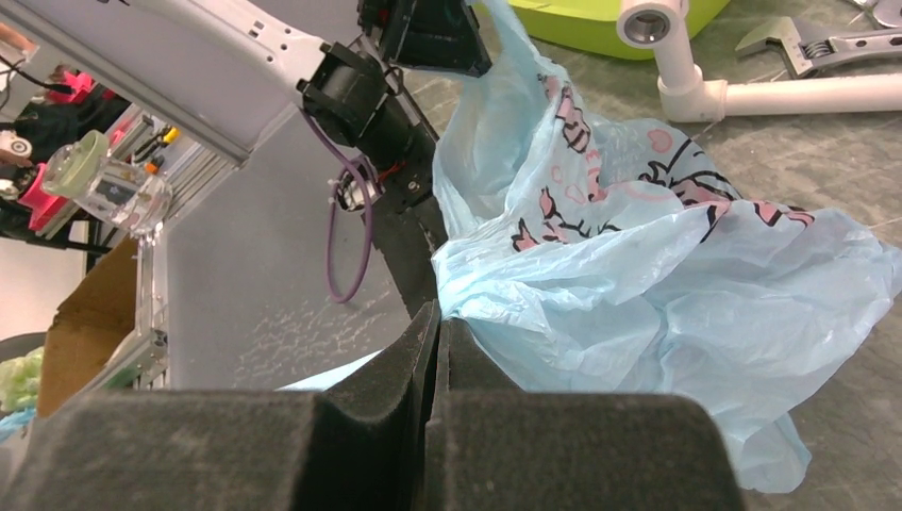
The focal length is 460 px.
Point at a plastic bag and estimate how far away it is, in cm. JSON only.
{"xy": [20, 369], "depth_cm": 108.6}
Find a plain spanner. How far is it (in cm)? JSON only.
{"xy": [818, 47], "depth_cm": 36.4}
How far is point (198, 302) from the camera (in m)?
0.690
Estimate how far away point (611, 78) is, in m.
0.472
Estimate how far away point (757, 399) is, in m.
0.171
